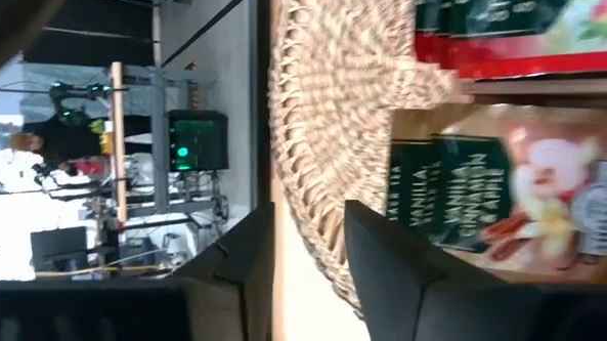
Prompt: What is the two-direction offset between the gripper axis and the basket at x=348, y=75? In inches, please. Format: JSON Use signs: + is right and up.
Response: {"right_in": 1.6, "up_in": 1.2}

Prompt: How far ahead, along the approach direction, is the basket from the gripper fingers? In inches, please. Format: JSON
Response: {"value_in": 6.4}

